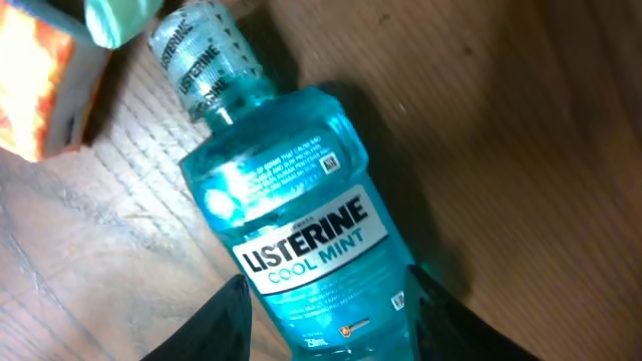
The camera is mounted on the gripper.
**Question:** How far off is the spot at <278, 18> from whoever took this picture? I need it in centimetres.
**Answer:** approx. 13.3 centimetres

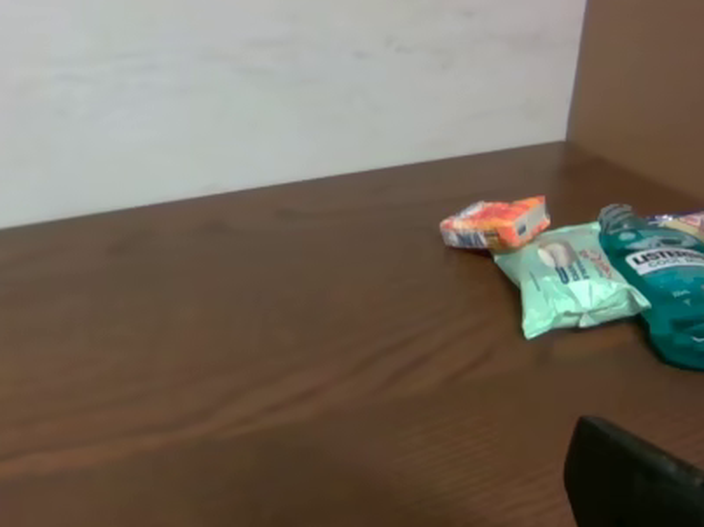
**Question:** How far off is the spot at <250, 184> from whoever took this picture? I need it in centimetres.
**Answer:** approx. 61.2 centimetres

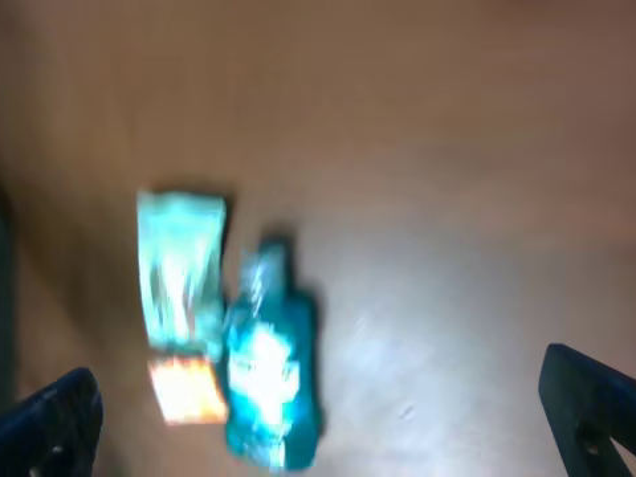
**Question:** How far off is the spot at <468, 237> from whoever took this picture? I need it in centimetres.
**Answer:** approx. 26.8 centimetres

